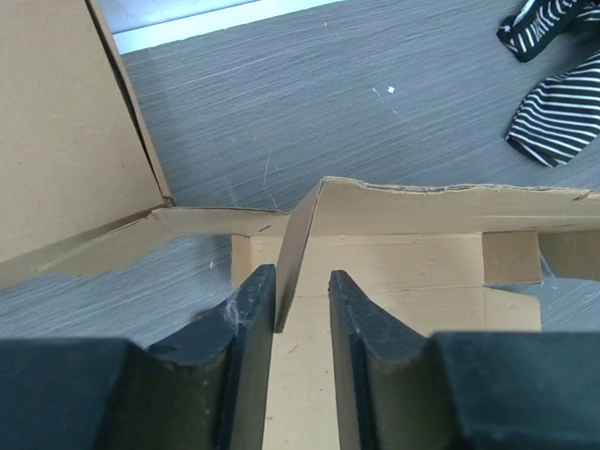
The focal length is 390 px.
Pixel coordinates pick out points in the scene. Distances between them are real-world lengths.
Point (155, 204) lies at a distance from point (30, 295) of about 5.6 in.
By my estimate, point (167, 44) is 14.6 in from the camera.
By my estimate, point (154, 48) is 14.5 in from the camera.
